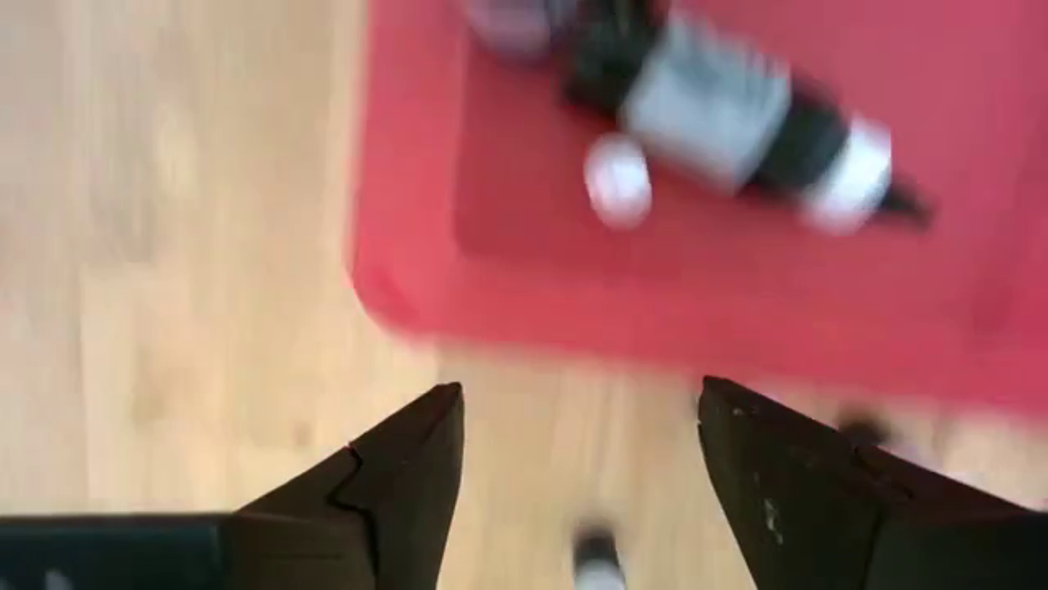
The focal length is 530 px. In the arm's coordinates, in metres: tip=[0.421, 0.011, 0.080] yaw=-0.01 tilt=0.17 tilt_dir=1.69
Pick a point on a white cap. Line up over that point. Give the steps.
White cap: at (618, 177)
Spot straight below the gripper: (563, 312)
Offset right in the image: about 0.015 m
Offset up in the image: about 0.045 m
Image right, in the arm's axes = (cos(yaw), sin(yaw)) = (cos(-0.01), sin(-0.01)) = (1.000, -0.010)
Image up, in the arm's axes = (-sin(yaw), cos(yaw)) = (0.010, 1.000)
Move = offset right * image right + offset up * image up = 0.015 * (1.000, -0.010) + 0.045 * (0.010, 1.000) = (0.015, 0.045) m
Goal = tip + move = (0.421, 0.011) + (0.015, 0.045) = (0.436, 0.056) m
Distance to move = sqrt(0.015^2 + 0.045^2) = 0.047 m
Lined up before moving (within 0.02 m)? 0.047 >= 0.02, so no
